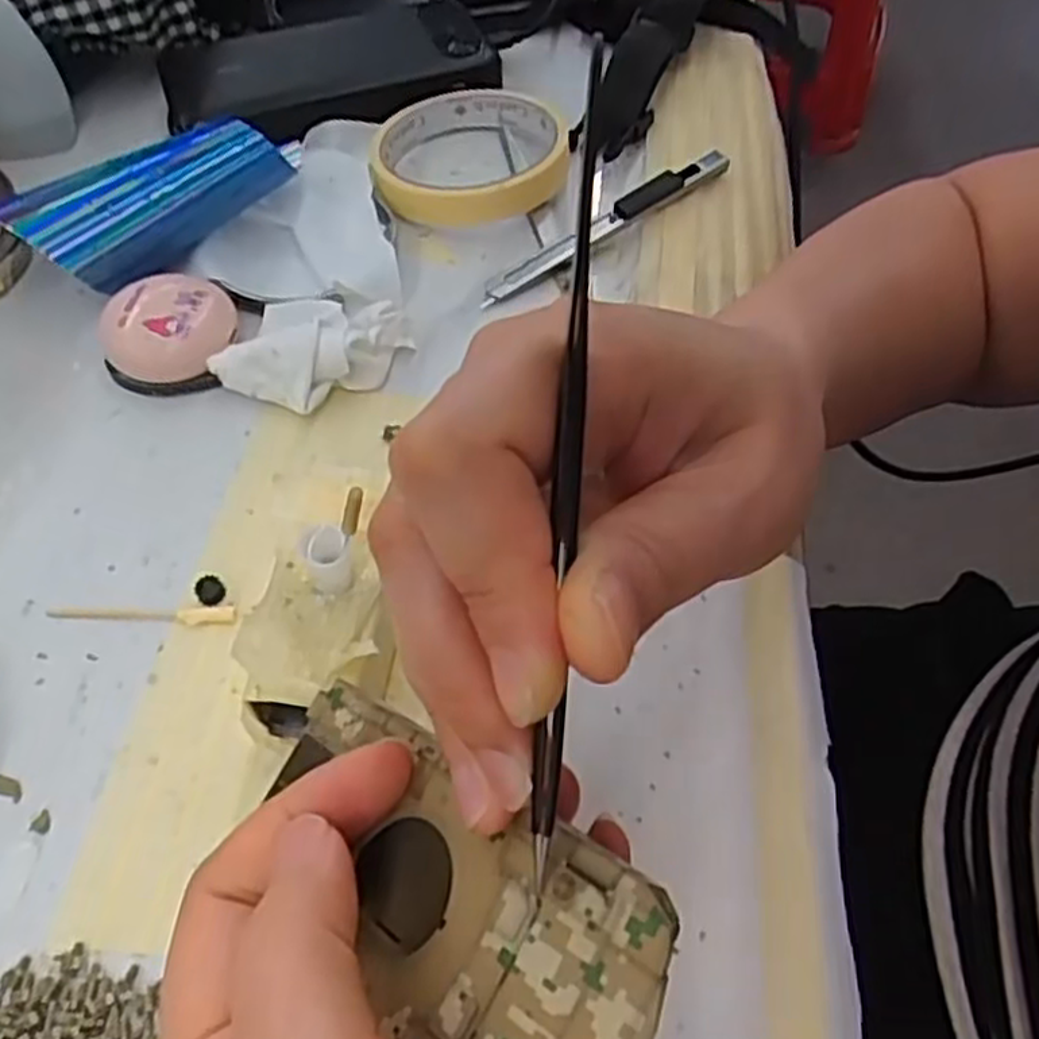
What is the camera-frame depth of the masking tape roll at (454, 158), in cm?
40.9
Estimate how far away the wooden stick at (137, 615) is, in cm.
28.5
